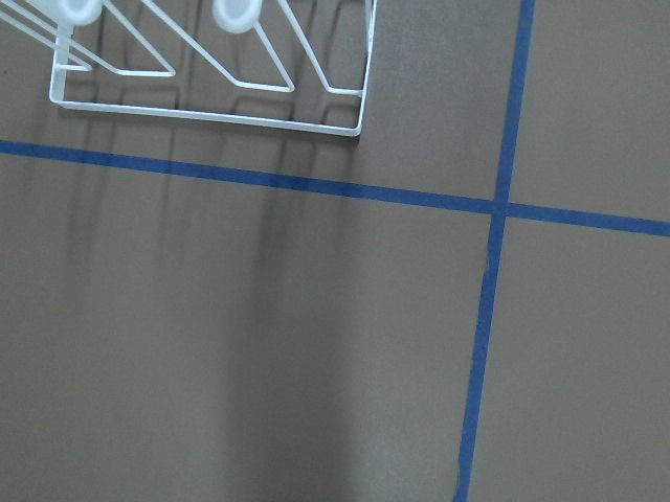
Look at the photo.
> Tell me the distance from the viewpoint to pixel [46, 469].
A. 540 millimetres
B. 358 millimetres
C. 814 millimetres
B. 358 millimetres
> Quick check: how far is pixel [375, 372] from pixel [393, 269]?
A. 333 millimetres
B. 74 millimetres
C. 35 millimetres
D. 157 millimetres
B. 74 millimetres
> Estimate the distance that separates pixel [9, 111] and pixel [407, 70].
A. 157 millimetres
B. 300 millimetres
B. 300 millimetres
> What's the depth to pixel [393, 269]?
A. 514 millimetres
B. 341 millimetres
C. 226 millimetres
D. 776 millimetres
B. 341 millimetres
